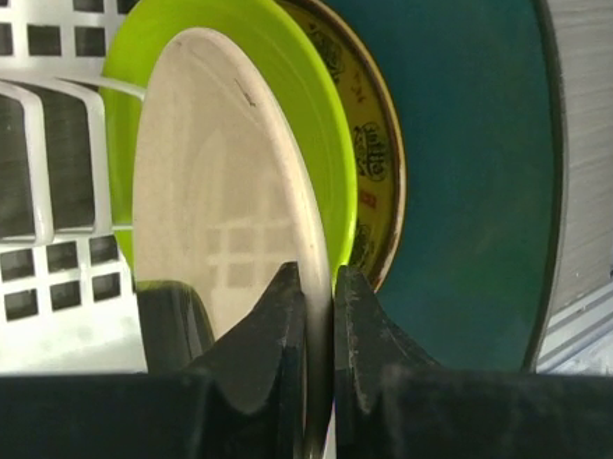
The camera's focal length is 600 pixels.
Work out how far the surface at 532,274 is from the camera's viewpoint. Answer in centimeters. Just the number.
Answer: 20.3
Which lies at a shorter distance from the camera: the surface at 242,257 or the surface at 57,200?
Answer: surface at 242,257
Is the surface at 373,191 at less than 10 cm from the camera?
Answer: no
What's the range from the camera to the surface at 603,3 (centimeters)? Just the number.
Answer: 55.0
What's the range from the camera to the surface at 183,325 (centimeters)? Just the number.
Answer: 21.8
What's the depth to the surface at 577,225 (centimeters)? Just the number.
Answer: 60.8
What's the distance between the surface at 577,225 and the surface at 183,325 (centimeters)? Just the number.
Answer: 50.7
